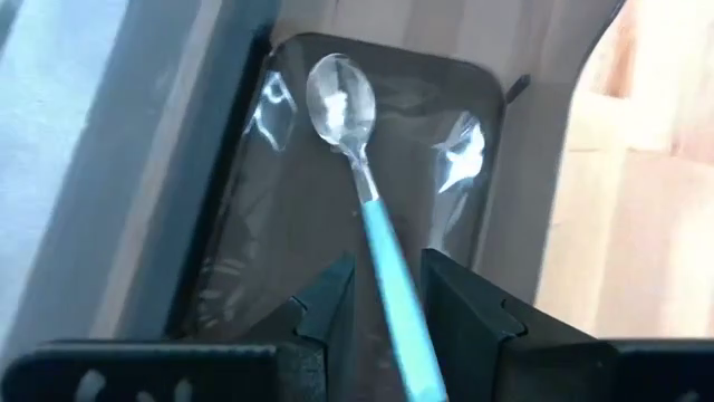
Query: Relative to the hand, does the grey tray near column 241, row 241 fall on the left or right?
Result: left
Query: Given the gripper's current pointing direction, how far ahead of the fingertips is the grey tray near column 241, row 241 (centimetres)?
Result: 5.6
